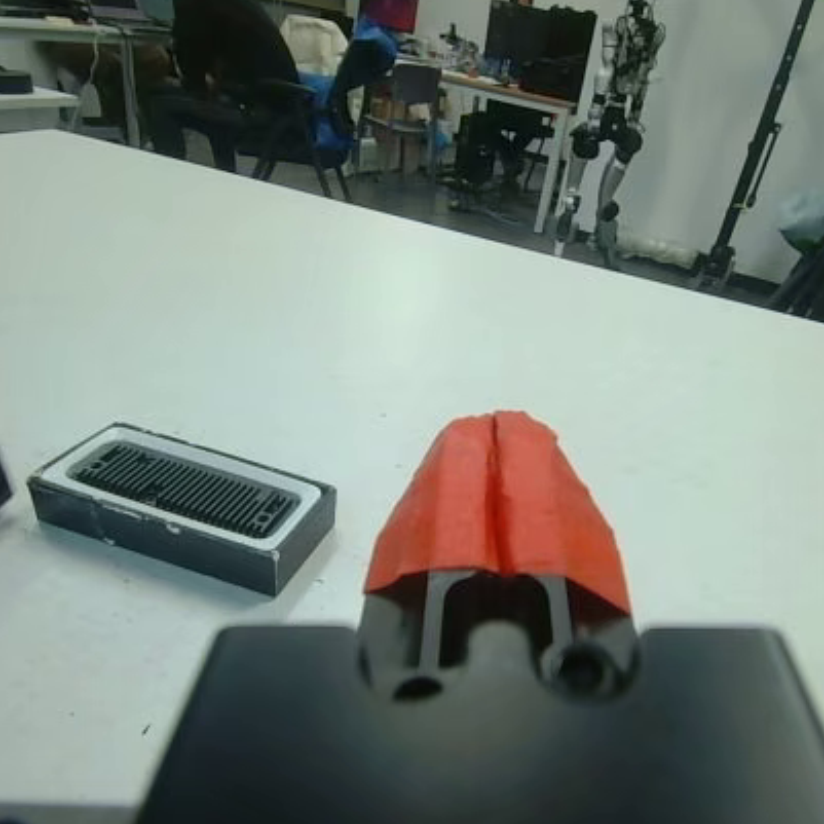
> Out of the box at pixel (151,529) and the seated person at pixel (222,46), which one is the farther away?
The seated person
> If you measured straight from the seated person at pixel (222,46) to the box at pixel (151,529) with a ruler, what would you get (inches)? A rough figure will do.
104 in
